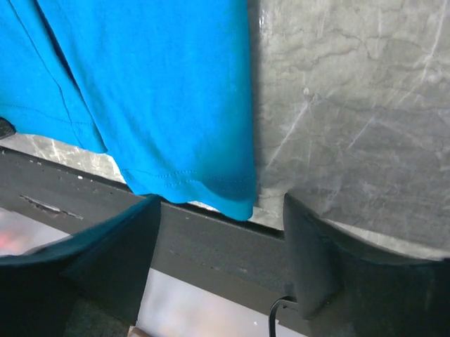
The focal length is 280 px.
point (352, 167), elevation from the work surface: 0 mm.
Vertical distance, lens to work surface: 102 mm.
